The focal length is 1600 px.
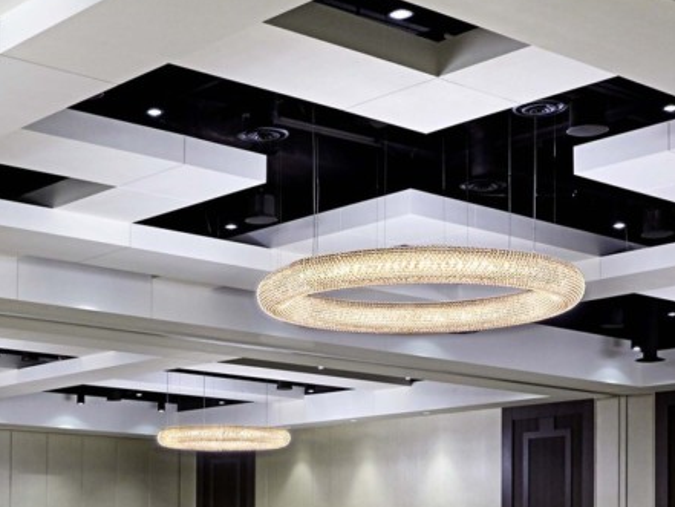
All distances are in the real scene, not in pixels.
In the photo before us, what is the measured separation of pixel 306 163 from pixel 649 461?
1060cm

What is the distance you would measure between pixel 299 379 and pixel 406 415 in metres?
2.20

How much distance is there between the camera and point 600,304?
18277 millimetres

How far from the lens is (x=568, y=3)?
7452 mm

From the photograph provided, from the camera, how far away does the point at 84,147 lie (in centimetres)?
1049

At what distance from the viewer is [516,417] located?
23.0 meters

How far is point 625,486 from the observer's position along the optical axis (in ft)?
70.5

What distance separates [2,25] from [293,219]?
229 inches

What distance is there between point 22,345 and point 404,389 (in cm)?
723

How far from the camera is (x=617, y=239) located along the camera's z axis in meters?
14.6

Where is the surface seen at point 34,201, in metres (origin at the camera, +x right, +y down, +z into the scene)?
(-2.38, -0.41, 12.42)

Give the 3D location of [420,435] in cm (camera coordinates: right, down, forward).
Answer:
(120, 274, 2444)

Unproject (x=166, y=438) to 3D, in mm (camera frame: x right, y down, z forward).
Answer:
(-2524, 2731, 23414)

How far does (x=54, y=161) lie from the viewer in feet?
35.2

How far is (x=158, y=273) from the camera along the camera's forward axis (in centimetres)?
1436

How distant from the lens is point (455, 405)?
22.9m
